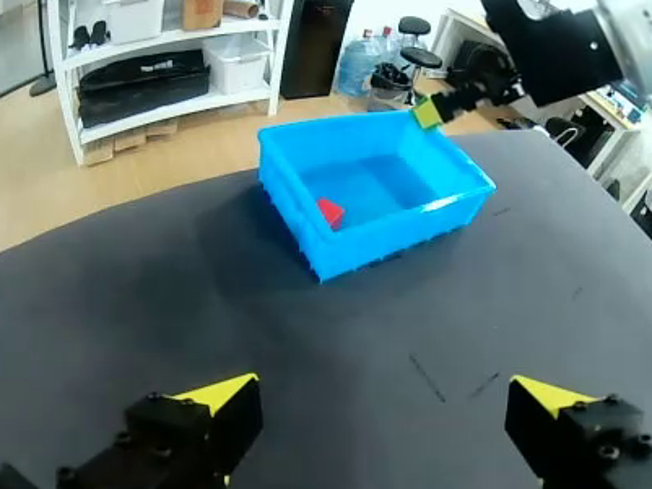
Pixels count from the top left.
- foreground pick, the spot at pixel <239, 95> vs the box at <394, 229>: the box at <394, 229>
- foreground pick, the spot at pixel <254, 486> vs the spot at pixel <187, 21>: the spot at pixel <254, 486>
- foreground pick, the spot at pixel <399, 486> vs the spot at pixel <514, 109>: the spot at pixel <399, 486>
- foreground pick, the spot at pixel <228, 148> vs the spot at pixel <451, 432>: the spot at pixel <451, 432>
